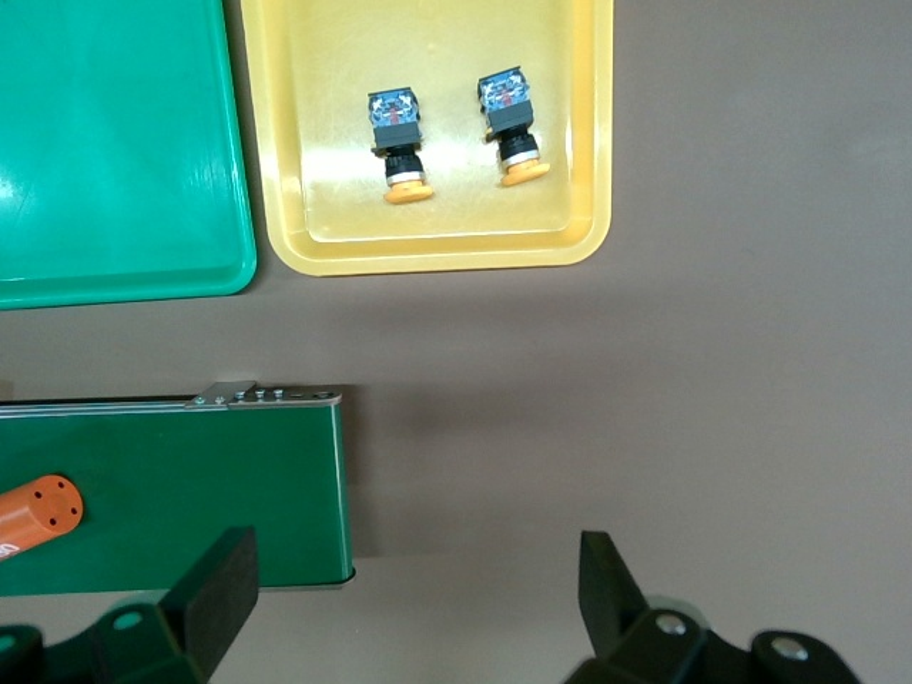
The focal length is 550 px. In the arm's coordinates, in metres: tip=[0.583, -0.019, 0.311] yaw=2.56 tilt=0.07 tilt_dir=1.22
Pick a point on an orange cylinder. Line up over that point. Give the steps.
Orange cylinder: at (43, 509)
Where the gripper would land: (437, 348)
Error right in the picture: about -0.292 m
Error up in the picture: about -0.101 m
Picture right, in the arm's axes = (cos(yaw), sin(yaw)) = (cos(2.56), sin(2.56)) = (-0.836, 0.549)
Picture up, in the arm's axes = (-sin(yaw), cos(yaw)) = (-0.549, -0.836)
Move = error right * picture right + error up * picture up = -0.292 * (-0.836, 0.549) + (-0.101) * (-0.549, -0.836) = (0.300, -0.076) m
New position = tip + move = (0.583, -0.019) + (0.300, -0.076) = (0.883, -0.095) m
Length of the move = sqrt(0.300^2 + (-0.076)^2) = 0.309 m
Lined up before moving (within 0.02 m)? 0.309 >= 0.02, so no
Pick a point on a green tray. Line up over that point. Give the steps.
Green tray: at (124, 205)
Where the gripper would land: (437, 348)
Error right in the picture: about -0.250 m
Error up in the picture: about 0.123 m
Picture right, in the arm's axes = (cos(yaw), sin(yaw)) = (cos(2.56), sin(2.56)) = (-0.836, 0.549)
Picture up, in the arm's axes = (-sin(yaw), cos(yaw)) = (-0.549, -0.836)
Move = error right * picture right + error up * picture up = -0.250 * (-0.836, 0.549) + 0.123 * (-0.549, -0.836) = (0.141, -0.240) m
New position = tip + move = (0.583, -0.019) + (0.141, -0.240) = (0.724, -0.259) m
Length of the move = sqrt(0.141^2 + (-0.240)^2) = 0.278 m
Lined up before moving (within 0.02 m)? 0.278 >= 0.02, so no
